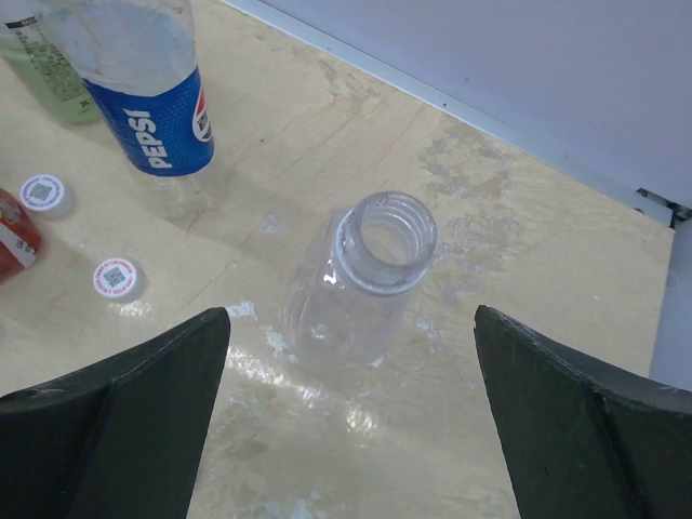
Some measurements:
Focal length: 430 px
How far should I advance the hand so its fingertips are level with the white cap seen at (44, 195)? Answer in m. Leave out the unit.
0.149
What lateral correction lines the TCP up with the white cap seen at (44, 195)? Answer in m.
0.221 left
